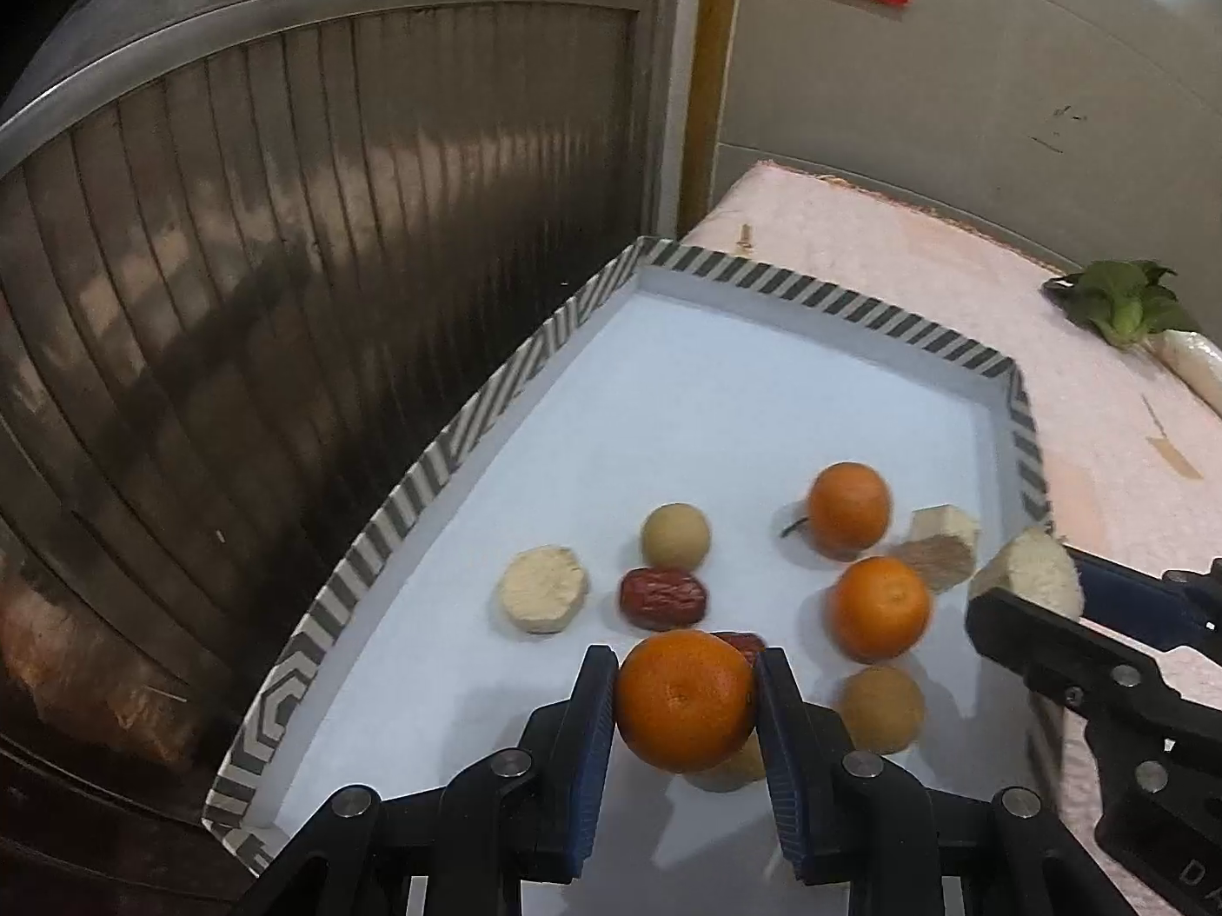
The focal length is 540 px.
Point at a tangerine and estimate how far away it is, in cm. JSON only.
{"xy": [684, 699], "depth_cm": 10.6}
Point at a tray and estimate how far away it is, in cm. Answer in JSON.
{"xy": [827, 296], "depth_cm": 26.3}
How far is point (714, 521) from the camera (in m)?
0.20
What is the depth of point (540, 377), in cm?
22.2
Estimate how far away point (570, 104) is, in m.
0.35
